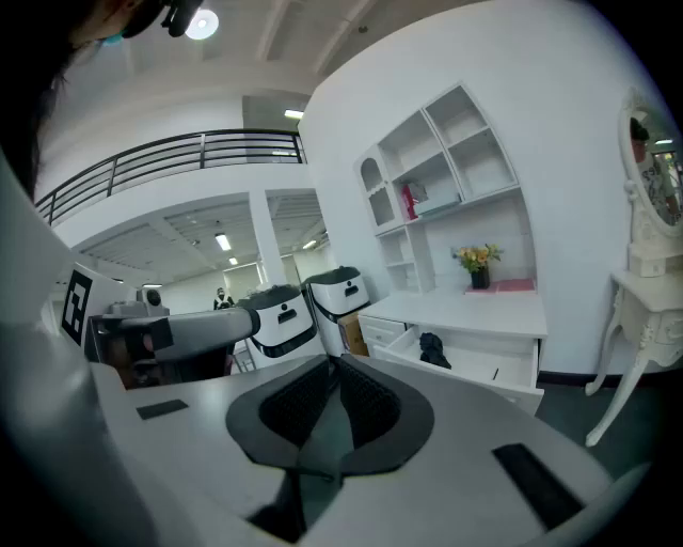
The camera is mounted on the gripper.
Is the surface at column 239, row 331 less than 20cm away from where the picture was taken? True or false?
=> true
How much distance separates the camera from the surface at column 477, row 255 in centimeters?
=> 65.7cm
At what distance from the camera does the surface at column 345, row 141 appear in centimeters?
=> 144.7cm
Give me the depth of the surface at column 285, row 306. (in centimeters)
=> 117.5cm
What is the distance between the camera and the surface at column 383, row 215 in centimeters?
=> 119.8cm
